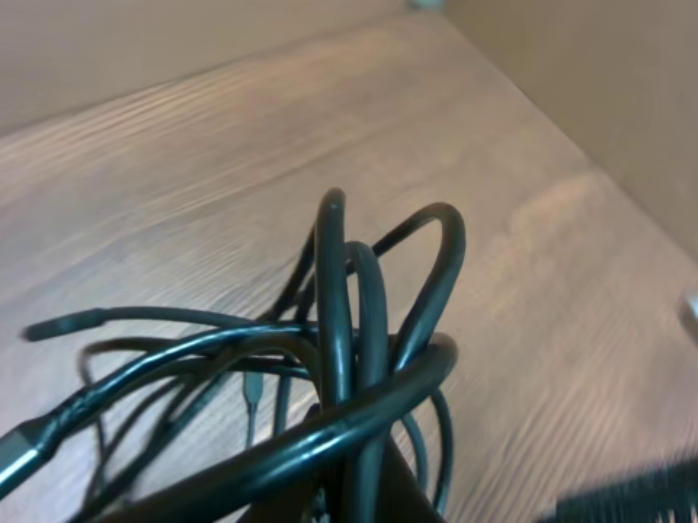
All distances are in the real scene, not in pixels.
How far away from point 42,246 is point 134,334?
11.4 centimetres

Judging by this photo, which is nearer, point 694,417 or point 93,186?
point 93,186

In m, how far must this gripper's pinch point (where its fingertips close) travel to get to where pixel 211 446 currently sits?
0.33

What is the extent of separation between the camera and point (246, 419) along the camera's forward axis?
399mm

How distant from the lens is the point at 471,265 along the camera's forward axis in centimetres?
55.9

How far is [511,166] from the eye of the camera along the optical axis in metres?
0.67

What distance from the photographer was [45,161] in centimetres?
44.9

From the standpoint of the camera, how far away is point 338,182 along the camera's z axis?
1.814 ft

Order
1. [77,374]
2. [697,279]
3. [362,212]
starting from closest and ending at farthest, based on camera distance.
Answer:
[77,374] < [362,212] < [697,279]

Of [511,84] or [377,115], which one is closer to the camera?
[377,115]

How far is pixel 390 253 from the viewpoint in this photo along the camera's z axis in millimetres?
529

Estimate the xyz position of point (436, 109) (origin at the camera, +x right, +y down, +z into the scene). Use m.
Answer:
(0.126, -0.218, 0.675)

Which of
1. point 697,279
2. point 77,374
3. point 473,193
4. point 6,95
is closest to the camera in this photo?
point 77,374

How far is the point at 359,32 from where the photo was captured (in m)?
0.70

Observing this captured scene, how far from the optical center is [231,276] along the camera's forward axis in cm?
45.6

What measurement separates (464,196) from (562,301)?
17.7 centimetres

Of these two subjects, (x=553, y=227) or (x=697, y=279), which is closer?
(x=553, y=227)

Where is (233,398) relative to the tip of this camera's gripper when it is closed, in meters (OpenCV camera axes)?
(-0.099, 0.083, 0.309)

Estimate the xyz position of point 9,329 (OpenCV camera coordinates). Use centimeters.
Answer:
(-26.9, 5.4, 37.4)

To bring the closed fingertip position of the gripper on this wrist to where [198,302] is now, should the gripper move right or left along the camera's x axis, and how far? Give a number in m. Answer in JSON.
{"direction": "left", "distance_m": 0.137}

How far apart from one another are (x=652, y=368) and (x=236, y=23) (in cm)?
64.8

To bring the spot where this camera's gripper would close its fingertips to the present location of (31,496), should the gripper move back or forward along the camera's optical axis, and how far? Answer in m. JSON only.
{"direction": "forward", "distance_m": 0.235}

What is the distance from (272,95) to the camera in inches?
23.02

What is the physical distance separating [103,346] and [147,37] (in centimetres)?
30.9

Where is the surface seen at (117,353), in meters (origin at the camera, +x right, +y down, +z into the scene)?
(-0.192, 0.076, 0.392)

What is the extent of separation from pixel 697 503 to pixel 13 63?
536mm

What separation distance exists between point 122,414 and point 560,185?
62.4cm
